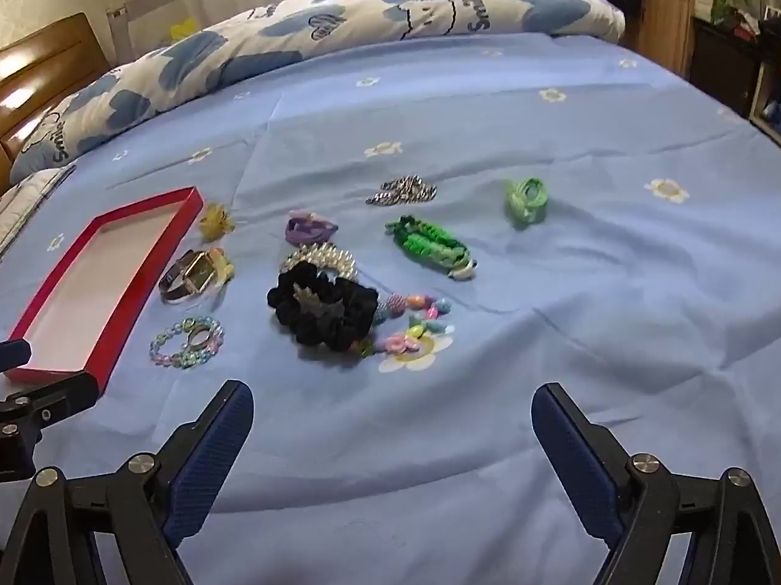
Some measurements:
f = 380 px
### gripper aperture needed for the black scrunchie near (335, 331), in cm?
4.9 cm

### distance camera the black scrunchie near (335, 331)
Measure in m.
0.235 m

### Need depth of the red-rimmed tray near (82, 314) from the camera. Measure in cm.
28.1 cm

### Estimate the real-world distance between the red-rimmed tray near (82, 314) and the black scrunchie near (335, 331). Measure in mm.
273 mm

